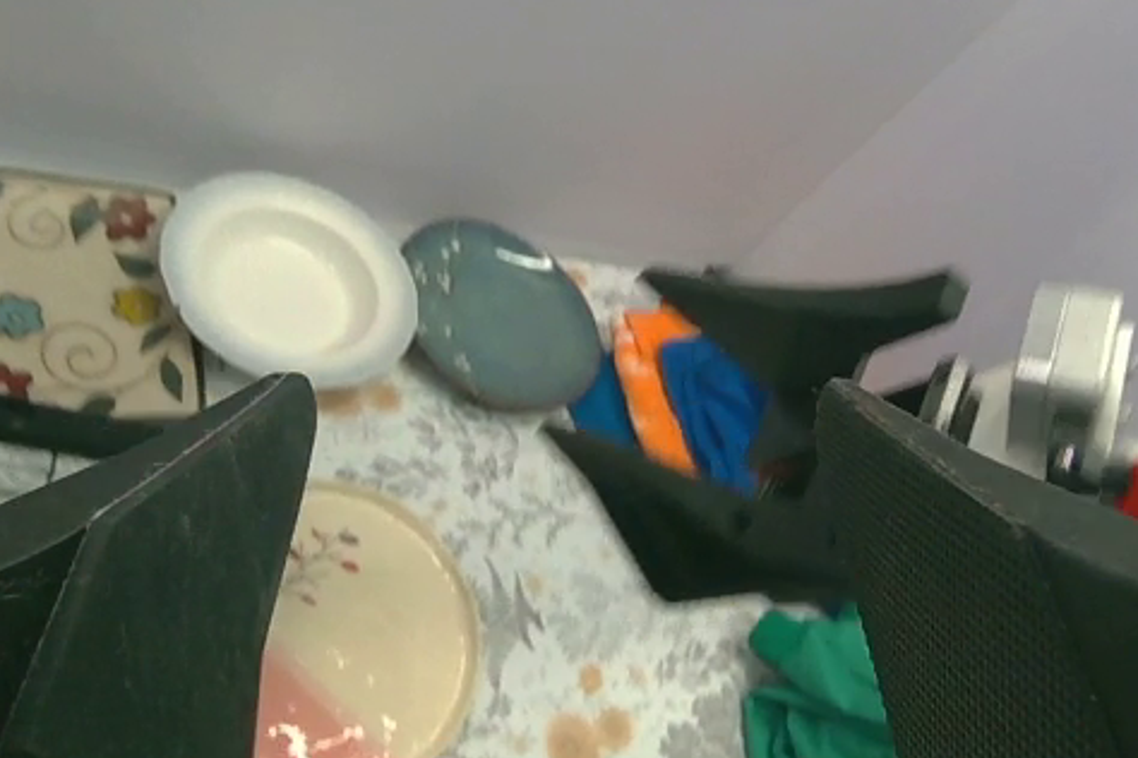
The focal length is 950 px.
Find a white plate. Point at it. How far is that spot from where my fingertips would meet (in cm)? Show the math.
Where the fingertips would meet: at (558, 398), depth ≈ 14.9 cm
White plate: at (284, 277), depth ≈ 77.3 cm
Ahead = object depth − fingertip depth = 77.3 − 14.9 = 62.4 cm
Right of the fingertips ≈ -23.1 cm
Down from the fingertips ≈ -2.4 cm
Total distance = √(ahead² + right² + down²) = √(62.4² + (-23.1)² + (-2.4)²) = 66.6 cm
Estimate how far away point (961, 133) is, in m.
0.94
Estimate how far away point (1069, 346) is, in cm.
25.6
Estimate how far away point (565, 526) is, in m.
0.79
